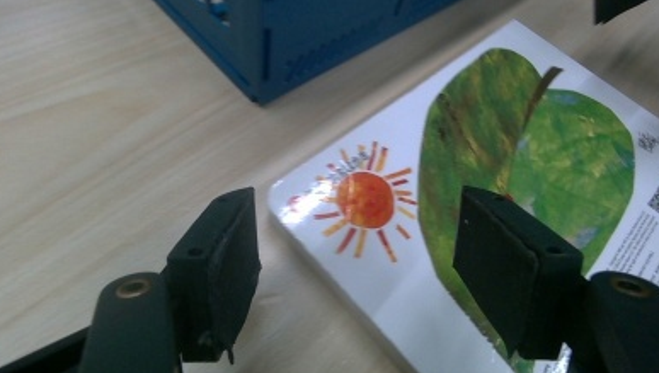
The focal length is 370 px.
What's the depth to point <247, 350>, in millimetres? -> Point <247, 350> sits about 113 mm away.
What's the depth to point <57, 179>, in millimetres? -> Point <57, 179> sits about 129 mm away.
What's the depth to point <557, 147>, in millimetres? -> Point <557, 147> sits about 165 mm away.
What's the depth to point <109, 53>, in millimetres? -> Point <109, 53> sits about 162 mm away.
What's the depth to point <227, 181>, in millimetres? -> Point <227, 181> sits about 141 mm away.
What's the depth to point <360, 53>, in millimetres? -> Point <360, 53> sits about 191 mm away.
